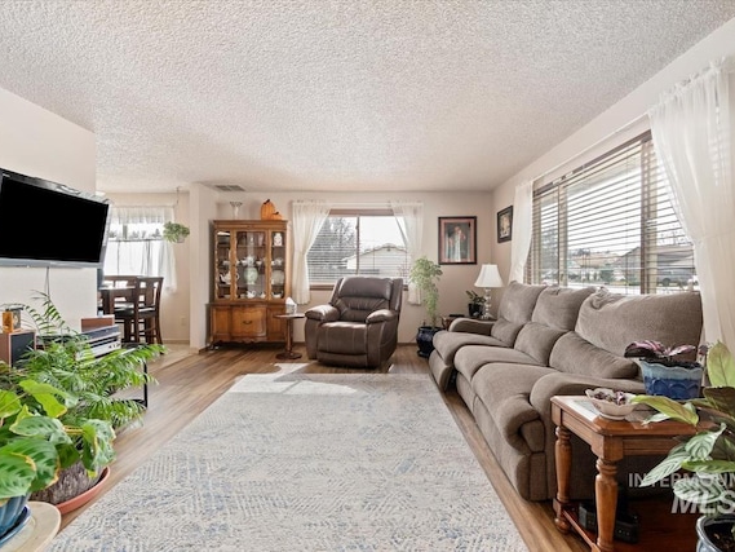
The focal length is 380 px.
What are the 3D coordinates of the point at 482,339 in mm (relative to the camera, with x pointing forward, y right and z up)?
(3519, 1067, -585)

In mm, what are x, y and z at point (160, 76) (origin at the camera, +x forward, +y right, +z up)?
(2406, -1284, 1239)

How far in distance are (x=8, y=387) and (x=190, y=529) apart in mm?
1231

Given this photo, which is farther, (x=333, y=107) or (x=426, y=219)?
(x=426, y=219)

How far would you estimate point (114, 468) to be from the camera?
215 centimetres

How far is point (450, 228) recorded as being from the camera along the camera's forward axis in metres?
5.65

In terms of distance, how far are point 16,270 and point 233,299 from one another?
9.34 ft

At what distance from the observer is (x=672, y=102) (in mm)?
2019

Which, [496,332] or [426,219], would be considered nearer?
[496,332]

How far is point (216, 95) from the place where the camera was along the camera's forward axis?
2638 millimetres

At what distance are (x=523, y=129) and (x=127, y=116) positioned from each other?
3.23 metres

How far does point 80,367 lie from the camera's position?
81.8 inches

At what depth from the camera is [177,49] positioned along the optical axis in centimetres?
210

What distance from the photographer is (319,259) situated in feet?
19.0

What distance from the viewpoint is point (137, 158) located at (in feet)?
13.7

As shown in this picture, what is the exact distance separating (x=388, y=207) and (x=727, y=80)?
4176mm

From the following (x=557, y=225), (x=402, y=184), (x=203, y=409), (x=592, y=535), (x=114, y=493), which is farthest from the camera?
(x=402, y=184)

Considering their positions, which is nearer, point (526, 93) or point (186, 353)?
point (526, 93)

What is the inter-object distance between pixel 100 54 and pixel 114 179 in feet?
11.3

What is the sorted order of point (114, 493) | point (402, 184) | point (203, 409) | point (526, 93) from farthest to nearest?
1. point (402, 184)
2. point (203, 409)
3. point (526, 93)
4. point (114, 493)

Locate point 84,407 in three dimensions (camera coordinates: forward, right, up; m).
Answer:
(1.93, -1.41, -0.66)

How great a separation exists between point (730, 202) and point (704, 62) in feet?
2.61

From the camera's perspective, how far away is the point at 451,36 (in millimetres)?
1948
